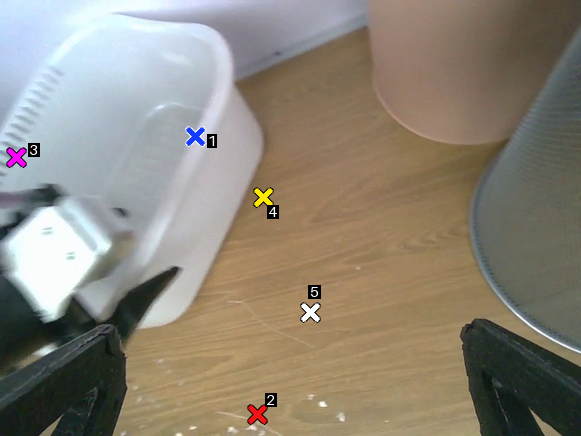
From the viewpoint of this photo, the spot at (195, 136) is 310 mm away.
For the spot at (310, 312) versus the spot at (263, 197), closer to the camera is the spot at (310, 312).
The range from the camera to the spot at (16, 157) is 415 mm.
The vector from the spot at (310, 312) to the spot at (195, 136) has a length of 214 mm.
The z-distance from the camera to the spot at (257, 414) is 372 mm.
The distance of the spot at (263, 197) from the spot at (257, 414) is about 243 mm.
